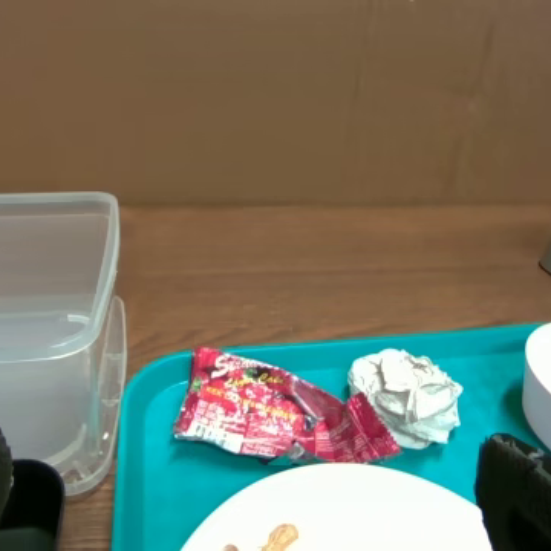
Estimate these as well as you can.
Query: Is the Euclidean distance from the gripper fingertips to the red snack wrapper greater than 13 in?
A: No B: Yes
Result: A
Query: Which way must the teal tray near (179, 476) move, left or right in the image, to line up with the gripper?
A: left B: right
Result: B
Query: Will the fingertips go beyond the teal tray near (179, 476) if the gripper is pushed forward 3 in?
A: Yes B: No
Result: B
